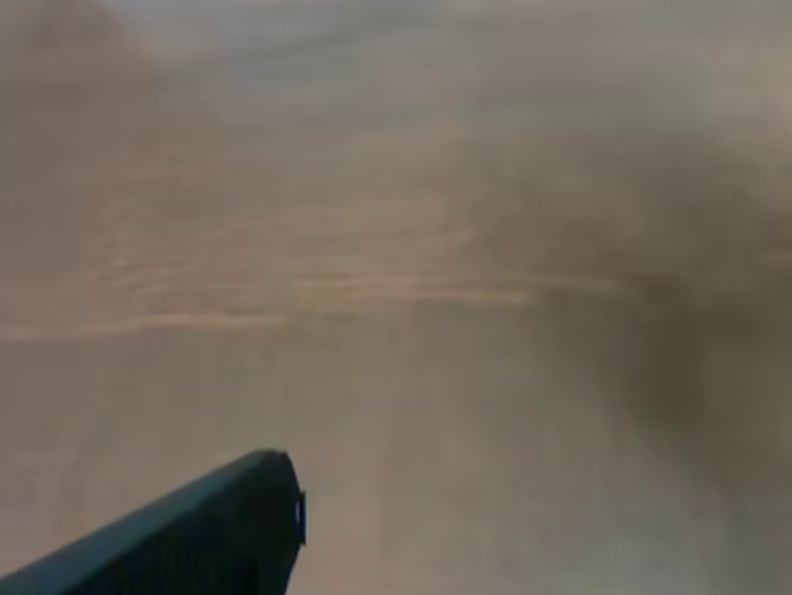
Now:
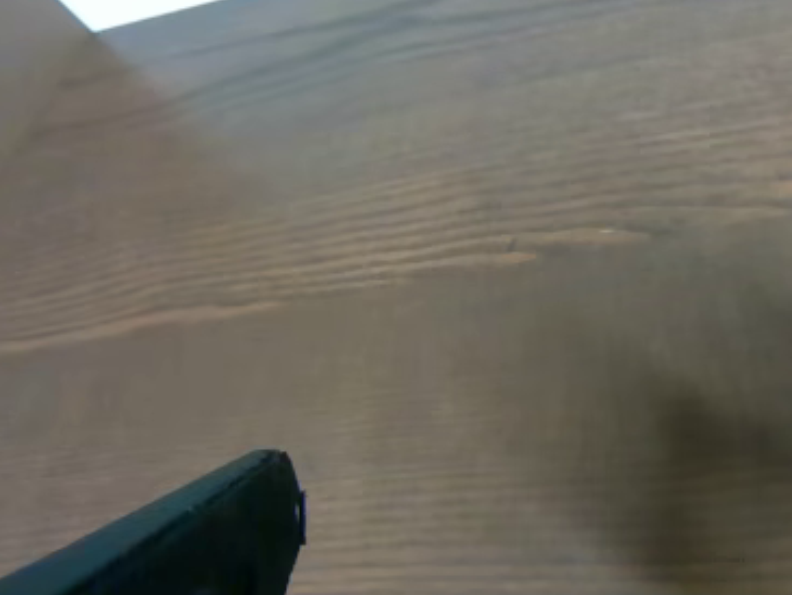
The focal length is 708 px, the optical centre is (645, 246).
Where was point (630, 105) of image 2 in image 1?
[632, 146]
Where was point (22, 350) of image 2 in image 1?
[27, 337]
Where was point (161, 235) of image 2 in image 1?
[162, 228]
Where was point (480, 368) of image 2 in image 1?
[483, 405]
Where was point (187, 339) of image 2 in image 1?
[196, 345]
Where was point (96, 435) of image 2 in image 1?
[111, 434]
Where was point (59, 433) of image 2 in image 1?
[74, 428]
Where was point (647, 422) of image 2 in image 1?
[635, 474]
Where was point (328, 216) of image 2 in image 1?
[333, 228]
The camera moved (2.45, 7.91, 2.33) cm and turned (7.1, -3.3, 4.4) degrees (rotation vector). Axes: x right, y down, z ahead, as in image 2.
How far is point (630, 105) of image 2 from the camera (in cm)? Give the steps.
Match in image 1: (632, 146)
Lens distortion: small
Corrected for the turn = (632, 146) rotated by (-7.1, 3.3, -4.4) degrees = (669, 234)
Disparity in y = 234 - 105 = 129 px
Pixels from centre = 234 - 246 = -12 px
Depth = (focal length * move down - pixels from centre * move ahead) / disparity = (708 * 7.91 - (-12) * 2.33) / 129 = (5600.28 - (-27.96)) / 129 = 5628.24 / 129 = 43.6 cm
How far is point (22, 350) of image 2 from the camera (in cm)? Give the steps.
Match in image 1: (27, 337)
Lens distortion: too large to triangulate
Depth by eye: about 43.5 cm
